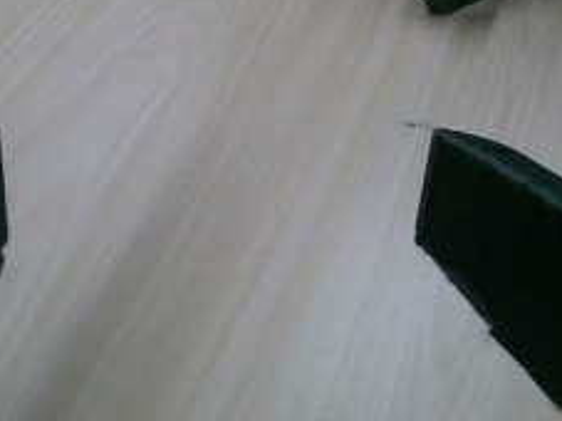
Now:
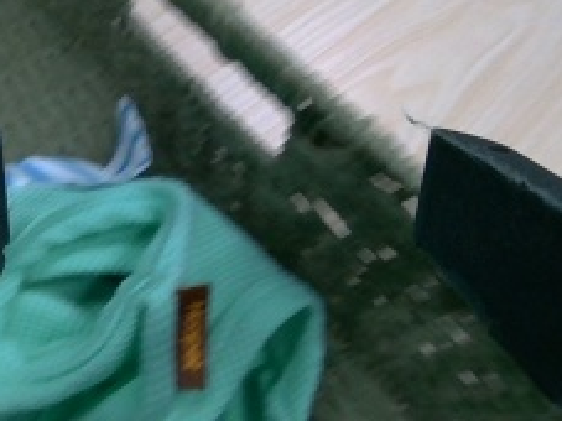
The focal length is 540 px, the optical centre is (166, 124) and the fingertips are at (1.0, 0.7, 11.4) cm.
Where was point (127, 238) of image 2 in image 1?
out of view
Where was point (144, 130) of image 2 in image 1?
out of view
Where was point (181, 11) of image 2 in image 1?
out of view
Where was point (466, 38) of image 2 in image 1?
[108, 113]
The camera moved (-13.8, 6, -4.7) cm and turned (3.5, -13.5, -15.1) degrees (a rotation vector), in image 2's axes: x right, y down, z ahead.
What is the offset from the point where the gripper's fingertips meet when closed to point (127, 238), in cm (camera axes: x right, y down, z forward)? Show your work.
In image 1: out of view, so can't triangulate
Estimated depth ~ 19.0 cm
Right of the camera = (x - centre x) * depth / focal length = (127 - 166) * 19.0 / 540 = -1.4 cm
Down from the camera = (y - centre y) * depth / focal length = (238 - 124) * 19.0 / 540 = 4.0 cm
From the fingertips = (right, down, depth) - fingertips = (-1.4, 4.0, 19.0) - (1.0, 0.7, 11.4) = (-2.4, 3.3, 7.6) cm
Would the fingertips close on that exact spot? no
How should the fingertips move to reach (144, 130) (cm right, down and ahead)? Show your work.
In image 1: out of view, so can't triangulate
Estimated depth ~ 25.4 cm
Right of the camera = (x - centre x) * depth / focal length = (144 - 166) * 25.4 / 540 = -1.0 cm
Down from the camera = (y - centre y) * depth / focal length = (130 - 124) * 25.4 / 540 = 0.3 cm
From the fingertips = (right, down, depth) - fingertips = (-1.0, 0.3, 25.4) - (1.0, 0.7, 11.4) = (-2.0, -0.4, 14.0) cm
Would the fingertips close on that exact spot? no
